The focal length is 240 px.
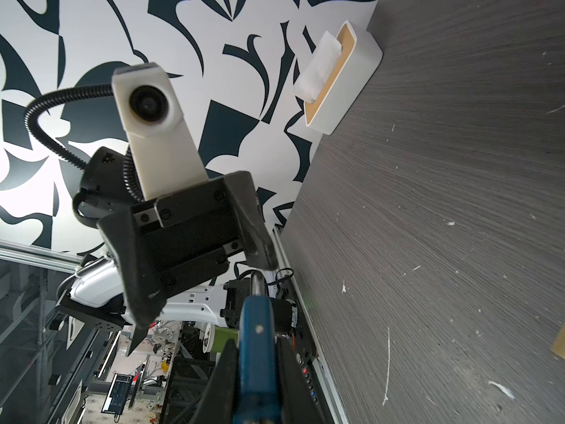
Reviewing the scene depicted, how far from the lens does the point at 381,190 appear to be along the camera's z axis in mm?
374

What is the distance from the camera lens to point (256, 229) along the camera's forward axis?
5.00 inches

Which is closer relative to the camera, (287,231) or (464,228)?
(464,228)

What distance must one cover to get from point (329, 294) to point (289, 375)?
36.7 cm

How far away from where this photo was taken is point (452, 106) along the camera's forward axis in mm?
304

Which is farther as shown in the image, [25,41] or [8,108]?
[8,108]

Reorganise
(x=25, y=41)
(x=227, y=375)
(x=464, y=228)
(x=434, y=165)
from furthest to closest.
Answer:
(x=25, y=41) → (x=434, y=165) → (x=464, y=228) → (x=227, y=375)

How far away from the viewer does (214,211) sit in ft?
0.58

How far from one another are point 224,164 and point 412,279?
1.714 feet

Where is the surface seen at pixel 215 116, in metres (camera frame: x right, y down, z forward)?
(-0.178, -0.233, 0.604)

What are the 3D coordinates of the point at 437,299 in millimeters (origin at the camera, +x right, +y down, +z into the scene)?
(155, 83, 259)

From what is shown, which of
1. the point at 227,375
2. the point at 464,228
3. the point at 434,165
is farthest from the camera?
the point at 434,165

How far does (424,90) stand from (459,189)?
0.514 feet

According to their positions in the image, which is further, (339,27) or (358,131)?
(339,27)

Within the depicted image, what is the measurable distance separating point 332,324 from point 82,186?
0.38 meters

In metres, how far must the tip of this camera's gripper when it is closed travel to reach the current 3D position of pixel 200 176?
0.12

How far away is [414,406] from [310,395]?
260 millimetres

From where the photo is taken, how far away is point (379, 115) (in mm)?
427

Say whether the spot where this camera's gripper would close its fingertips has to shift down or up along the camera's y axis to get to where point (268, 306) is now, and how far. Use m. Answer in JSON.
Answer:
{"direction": "up", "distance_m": 0.018}

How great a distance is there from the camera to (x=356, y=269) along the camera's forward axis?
377 mm

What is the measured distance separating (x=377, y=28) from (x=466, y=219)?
437 mm

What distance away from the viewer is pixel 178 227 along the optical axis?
166 mm

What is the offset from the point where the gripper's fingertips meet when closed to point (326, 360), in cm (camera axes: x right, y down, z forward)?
(7.8, 16.7, 28.8)

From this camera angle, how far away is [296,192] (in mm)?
741

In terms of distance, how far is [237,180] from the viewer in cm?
16.2

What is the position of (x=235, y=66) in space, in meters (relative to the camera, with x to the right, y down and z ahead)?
(-0.119, -0.331, 0.574)

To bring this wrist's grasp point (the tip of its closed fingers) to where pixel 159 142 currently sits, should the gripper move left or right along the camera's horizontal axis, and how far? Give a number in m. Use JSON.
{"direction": "left", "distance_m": 0.071}
